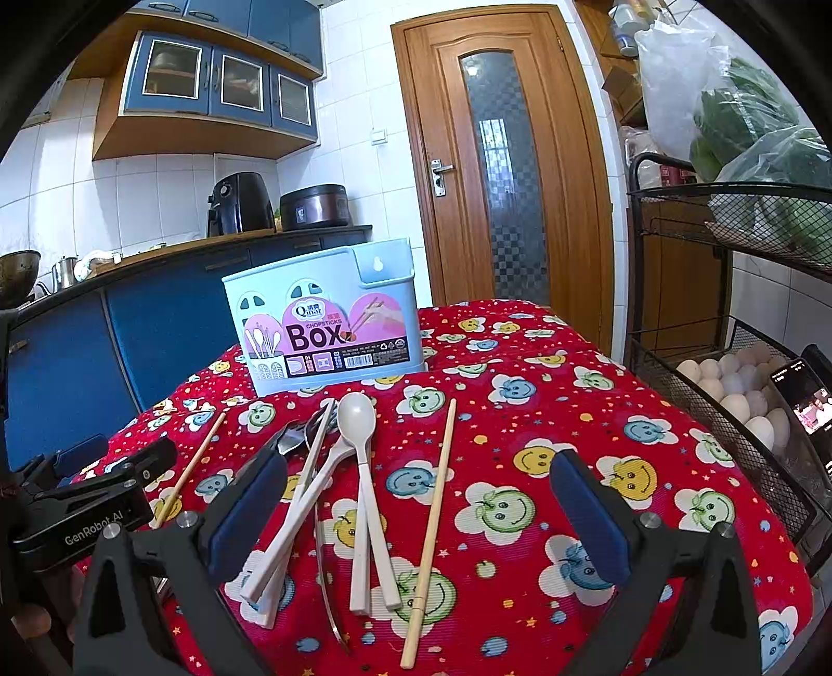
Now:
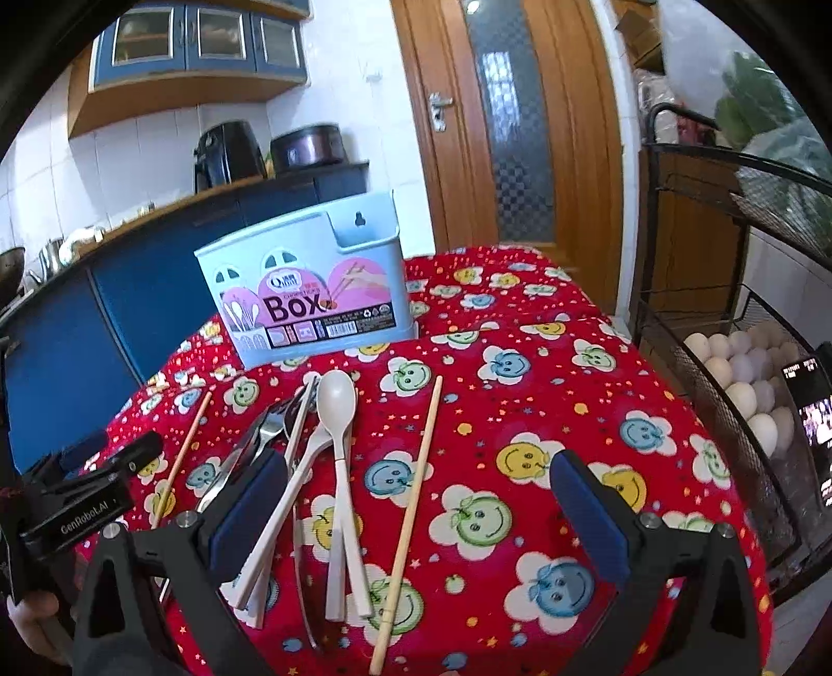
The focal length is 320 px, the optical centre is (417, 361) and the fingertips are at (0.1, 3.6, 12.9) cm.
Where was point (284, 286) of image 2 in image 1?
[308, 315]
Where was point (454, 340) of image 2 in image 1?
[464, 371]
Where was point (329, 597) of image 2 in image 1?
[354, 590]
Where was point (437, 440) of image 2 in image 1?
[456, 450]
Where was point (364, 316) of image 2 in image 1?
[380, 349]
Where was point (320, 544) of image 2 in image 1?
[341, 542]
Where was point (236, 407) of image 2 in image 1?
[251, 427]
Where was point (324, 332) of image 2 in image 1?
[342, 363]
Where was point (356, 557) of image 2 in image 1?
[383, 550]
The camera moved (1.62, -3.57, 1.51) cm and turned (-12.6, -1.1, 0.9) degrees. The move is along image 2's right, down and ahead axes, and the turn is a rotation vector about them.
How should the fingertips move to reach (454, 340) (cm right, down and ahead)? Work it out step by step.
Match in image 1: (464, 371)
Lens distortion: small
With the camera's turn undone = (464, 371) rotated by (12.6, 1.1, -0.9) degrees = (471, 299)
Shift in y = 299 − 340 = -41 px
Pixels from centre = 299 − 361 = -62 px
Depth = (focal length × move down − pixels from centre × move ahead) / shift = (320 × (-3.57) − (-62) × 1.51) / (-41) = (-1142.4 − (-93.62)) / (-41) = -1048.78 / (-41) = 25.6 cm
Right of the camera = (x − centre x) × depth / focal length = (454 − 417) × 25.6 / 320 = 3.0 cm
Down from the camera = (y − centre y) × depth / focal length = (340 − 361) × 25.6 / 320 = -1.7 cm
Offset = (right, down, depth) − fingertips = (3.0, -1.7, 25.6) − (0.1, 3.6, 12.9) = (2.9, -5.3, 12.7) cm
Between the fingers? no
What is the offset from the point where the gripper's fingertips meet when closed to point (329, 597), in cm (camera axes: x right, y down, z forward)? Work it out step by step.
Match in image 1: (354, 590)
Lens distortion: too large to triangulate
Estimated depth ≈ 10.9 cm
Right of the camera ≈ -3.9 cm
Down from the camera ≈ 10.5 cm
Offset = (right, down, depth) − fingertips = (-3.9, 10.5, 10.9) − (0.1, 3.6, 12.9) = (-4.0, 6.9, -2.0) cm
Between the fingers? no
